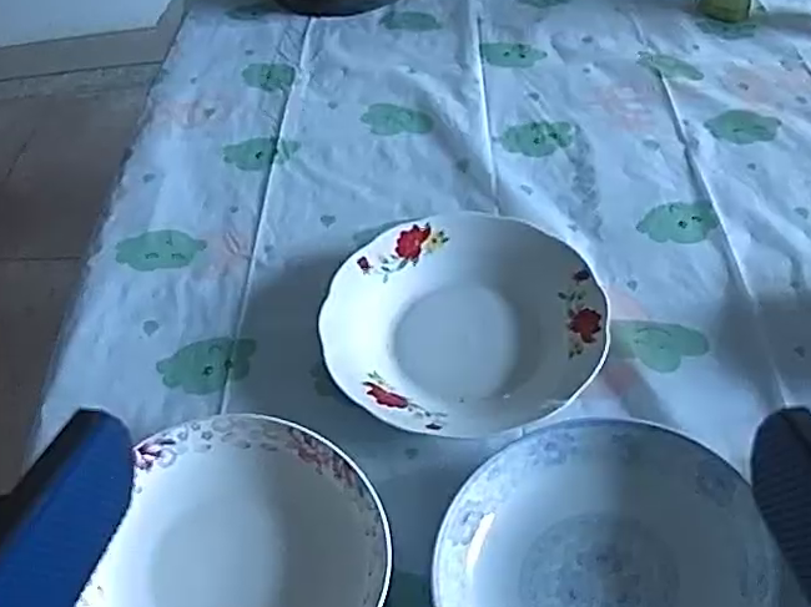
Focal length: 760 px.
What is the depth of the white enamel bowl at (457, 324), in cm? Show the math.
Physical size ~ 17.8 cm
Opposite edges: (318, 325), (608, 325)
Size in pixels = 608 - 318 = 290 px
Distance = focal length * physical size / size in pixels = 760 * 17.8 / 290 = 46.6 cm
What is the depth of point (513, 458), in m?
0.39
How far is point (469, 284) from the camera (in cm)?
51.5
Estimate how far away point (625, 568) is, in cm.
35.7
